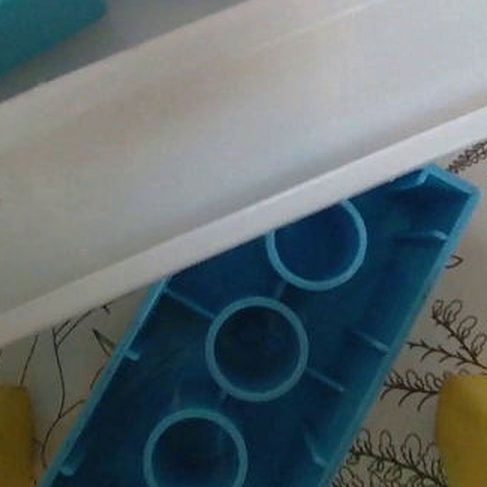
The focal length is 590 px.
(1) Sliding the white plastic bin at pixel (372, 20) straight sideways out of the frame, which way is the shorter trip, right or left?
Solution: right
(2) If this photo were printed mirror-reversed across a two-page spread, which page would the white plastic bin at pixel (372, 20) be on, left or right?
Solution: left
